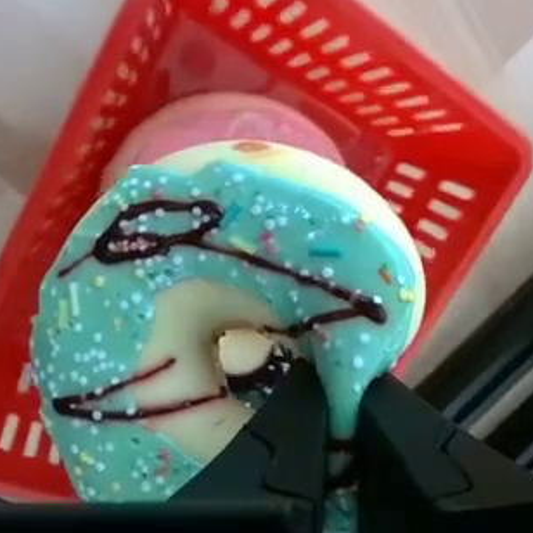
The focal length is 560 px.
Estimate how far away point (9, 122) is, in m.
0.169
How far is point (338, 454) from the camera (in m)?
0.088
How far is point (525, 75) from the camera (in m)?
0.212
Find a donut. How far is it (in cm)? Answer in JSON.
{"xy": [234, 269], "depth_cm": 9.3}
